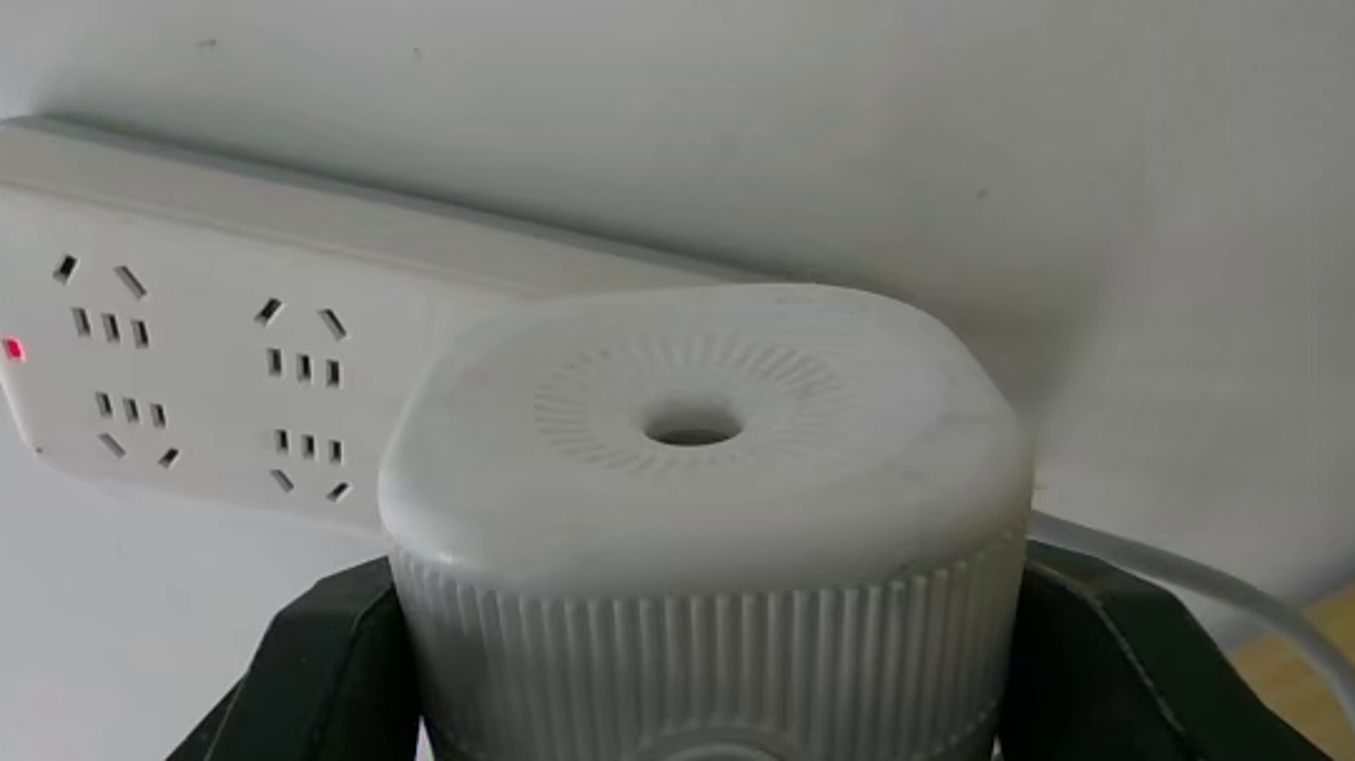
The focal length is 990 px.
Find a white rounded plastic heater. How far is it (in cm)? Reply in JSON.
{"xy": [706, 531], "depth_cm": 7.2}
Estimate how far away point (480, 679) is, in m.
0.08
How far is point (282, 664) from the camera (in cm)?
7.5
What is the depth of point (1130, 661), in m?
0.07
